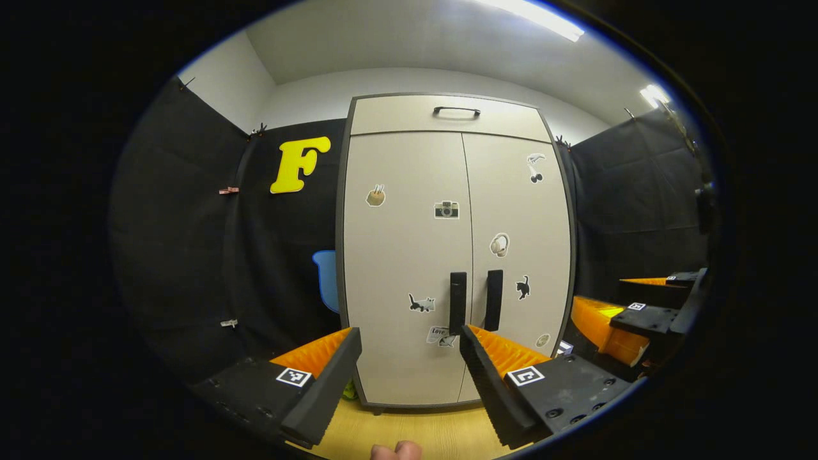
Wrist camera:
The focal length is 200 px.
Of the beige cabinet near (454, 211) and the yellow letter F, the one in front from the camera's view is the beige cabinet.
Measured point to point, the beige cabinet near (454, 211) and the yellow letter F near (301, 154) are 32 inches apart.
